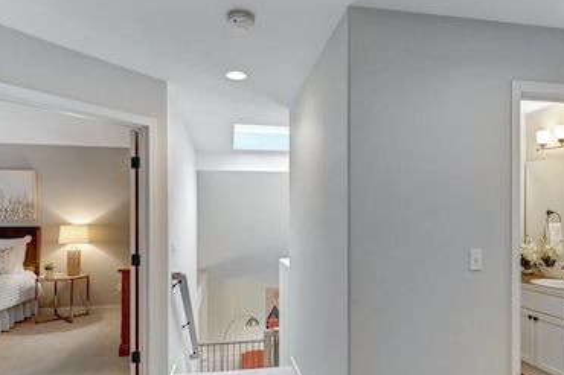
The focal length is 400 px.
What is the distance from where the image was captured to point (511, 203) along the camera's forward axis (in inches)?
80.7

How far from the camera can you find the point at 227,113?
4115 mm

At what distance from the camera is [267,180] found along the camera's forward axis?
673 cm

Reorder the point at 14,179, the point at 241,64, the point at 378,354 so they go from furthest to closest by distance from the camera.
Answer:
the point at 14,179 > the point at 241,64 > the point at 378,354

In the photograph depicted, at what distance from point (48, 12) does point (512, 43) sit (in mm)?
2458

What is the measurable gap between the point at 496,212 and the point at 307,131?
147cm

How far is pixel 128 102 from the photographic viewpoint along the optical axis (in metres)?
2.99

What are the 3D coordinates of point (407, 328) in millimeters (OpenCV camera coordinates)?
(643, 719, 1943)

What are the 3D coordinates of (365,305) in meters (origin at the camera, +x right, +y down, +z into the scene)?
(0.42, 0.59, 1.92)

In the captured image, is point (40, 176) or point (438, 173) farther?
point (40, 176)

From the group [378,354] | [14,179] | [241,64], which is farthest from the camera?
[14,179]

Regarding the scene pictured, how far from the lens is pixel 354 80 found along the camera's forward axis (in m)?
2.00

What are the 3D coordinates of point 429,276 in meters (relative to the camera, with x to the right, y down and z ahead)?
(0.76, 0.46, 1.97)

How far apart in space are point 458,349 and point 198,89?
105 inches

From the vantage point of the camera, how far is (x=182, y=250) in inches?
168

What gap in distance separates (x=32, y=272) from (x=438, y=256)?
5866 millimetres

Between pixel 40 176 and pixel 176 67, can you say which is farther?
pixel 40 176

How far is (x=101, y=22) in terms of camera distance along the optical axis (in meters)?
2.29

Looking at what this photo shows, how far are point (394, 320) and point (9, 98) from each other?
8.08ft

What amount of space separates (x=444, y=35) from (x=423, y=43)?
131mm

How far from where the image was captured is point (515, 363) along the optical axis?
200cm

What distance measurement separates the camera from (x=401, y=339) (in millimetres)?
1935
